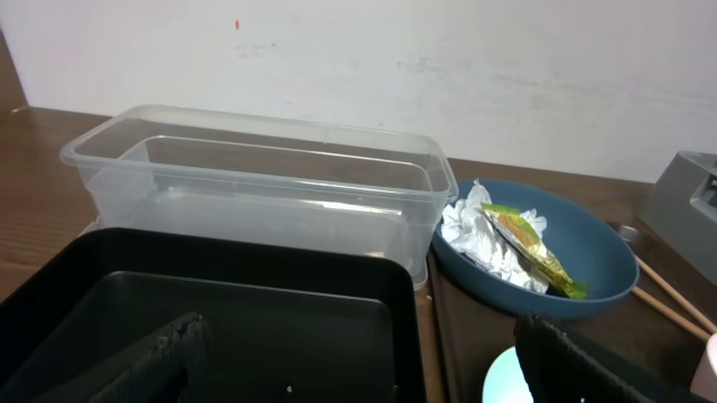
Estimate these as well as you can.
1. Estimate the distance between the camera and the bowl located at <596, 256>. (in millimetres) Just the number.
379
2. The black tray located at <307, 311> on the left side of the tool?
yep
3. Would the hand remain short of the black tray located at <307, 311> following a 210 mm forward move along its axis?
nope
4. How much do the fingers need to go left or right to get in line with the bowl located at <596, 256>? (in millimetres) Just the number. Count right as positive.
247
